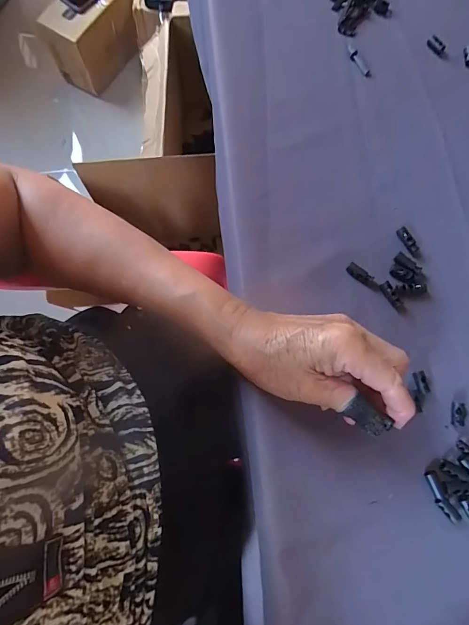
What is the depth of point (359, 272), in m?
0.315
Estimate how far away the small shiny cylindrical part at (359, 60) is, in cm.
37.5
